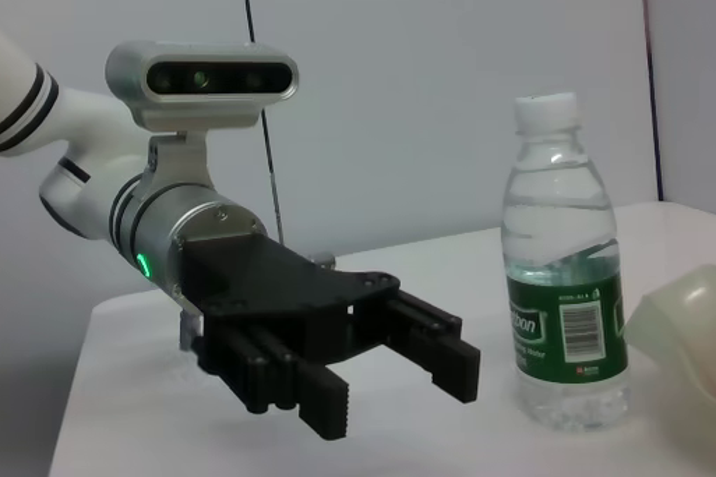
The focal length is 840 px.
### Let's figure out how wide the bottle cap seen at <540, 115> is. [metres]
0.020 metres

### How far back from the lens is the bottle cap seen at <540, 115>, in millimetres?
440 millimetres

